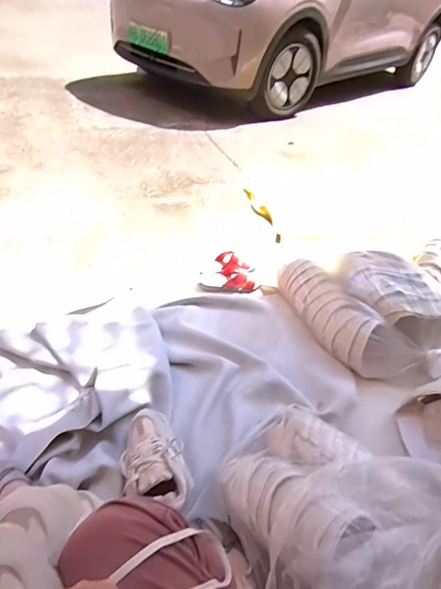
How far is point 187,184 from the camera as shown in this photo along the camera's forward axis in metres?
1.95

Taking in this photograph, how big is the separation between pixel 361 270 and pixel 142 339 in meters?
0.68

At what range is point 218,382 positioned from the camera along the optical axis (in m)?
0.99

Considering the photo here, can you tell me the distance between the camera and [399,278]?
1081 millimetres

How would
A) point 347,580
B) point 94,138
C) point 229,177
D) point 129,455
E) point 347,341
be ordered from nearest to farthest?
point 347,580 → point 129,455 → point 347,341 → point 229,177 → point 94,138

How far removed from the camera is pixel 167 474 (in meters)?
0.73

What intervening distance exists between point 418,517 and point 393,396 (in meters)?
0.44

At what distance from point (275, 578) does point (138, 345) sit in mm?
631

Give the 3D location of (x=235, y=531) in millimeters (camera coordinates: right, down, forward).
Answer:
(29, 466, 731)

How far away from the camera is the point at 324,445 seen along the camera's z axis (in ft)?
2.46

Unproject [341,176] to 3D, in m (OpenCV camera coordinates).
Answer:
(0.709, -0.694, 2.177)

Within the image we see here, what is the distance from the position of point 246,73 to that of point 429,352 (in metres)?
2.31

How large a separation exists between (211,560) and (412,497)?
0.41 metres

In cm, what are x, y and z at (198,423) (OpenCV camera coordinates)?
(-5.5, 32.9, 94.4)

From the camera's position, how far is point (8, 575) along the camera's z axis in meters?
0.33

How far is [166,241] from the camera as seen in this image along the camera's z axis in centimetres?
175.5

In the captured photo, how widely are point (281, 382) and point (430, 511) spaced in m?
0.43

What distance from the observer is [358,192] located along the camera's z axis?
2091mm

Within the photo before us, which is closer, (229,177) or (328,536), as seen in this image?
(328,536)

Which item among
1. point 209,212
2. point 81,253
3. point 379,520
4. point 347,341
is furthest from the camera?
point 209,212

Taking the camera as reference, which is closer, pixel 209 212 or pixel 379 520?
pixel 379 520

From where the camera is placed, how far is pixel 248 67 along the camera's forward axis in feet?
8.28
